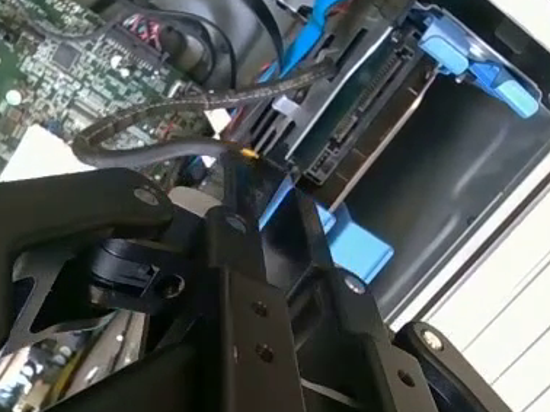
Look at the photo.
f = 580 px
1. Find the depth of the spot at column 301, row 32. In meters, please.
0.244 m
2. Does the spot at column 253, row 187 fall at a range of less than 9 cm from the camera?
no
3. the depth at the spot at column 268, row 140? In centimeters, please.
26.2 cm
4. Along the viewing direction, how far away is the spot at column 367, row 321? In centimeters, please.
11.5 cm
